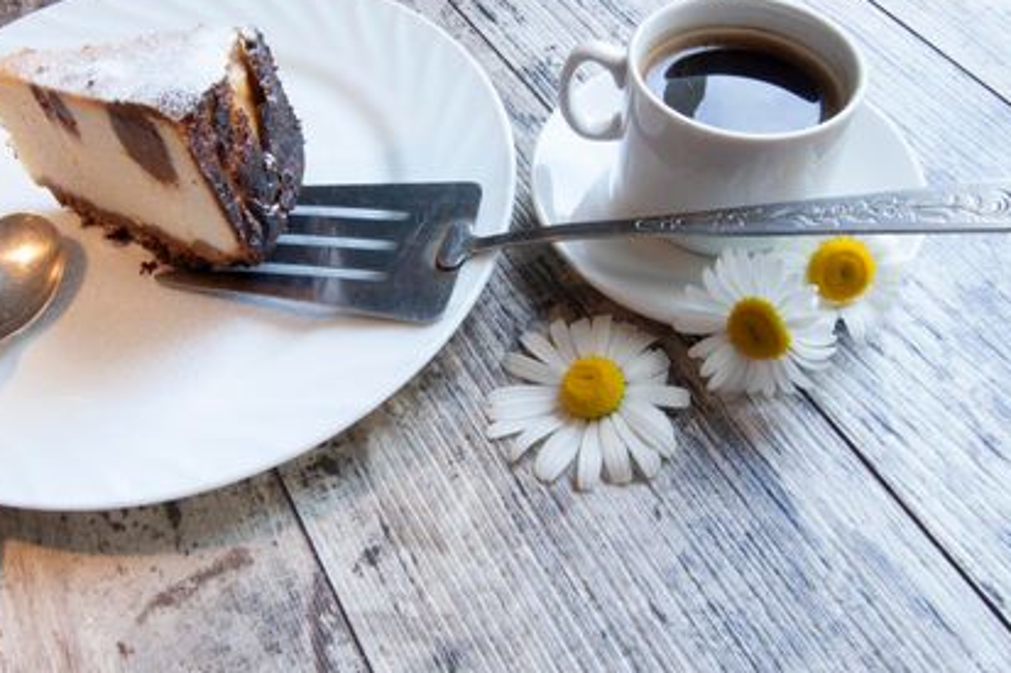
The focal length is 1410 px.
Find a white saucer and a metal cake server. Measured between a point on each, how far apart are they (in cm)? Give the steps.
White saucer: at (659, 258), depth ≈ 39.2 cm
Metal cake server: at (436, 241), depth ≈ 39.3 cm
Offset across the image ≈ 6.2 cm
Depth offset = 39.3 - 39.2 = 0.1 cm
Straight-line distance = √(offset across the image² + depth offset²) = √(6.2² + 0.1²) = 6.2 cm
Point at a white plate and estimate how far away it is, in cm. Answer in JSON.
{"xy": [126, 329], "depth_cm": 40.0}
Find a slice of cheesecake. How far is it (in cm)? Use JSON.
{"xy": [160, 138], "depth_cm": 39.5}
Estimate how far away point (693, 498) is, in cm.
36.1
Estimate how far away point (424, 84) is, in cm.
43.8
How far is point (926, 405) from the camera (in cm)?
36.9
